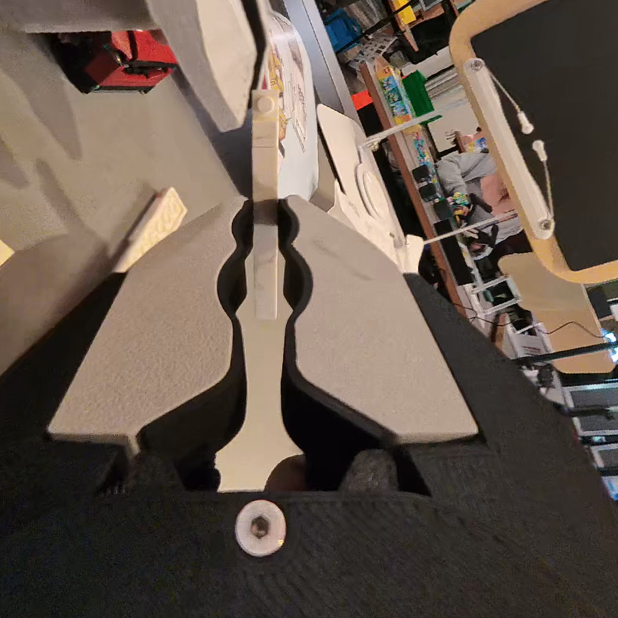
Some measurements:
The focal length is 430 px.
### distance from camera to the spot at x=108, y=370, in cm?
7.4

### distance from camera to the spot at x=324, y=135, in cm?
43.5

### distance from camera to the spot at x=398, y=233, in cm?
55.3

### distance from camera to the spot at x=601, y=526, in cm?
6.3

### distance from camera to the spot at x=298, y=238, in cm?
10.7

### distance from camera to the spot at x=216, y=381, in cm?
7.4

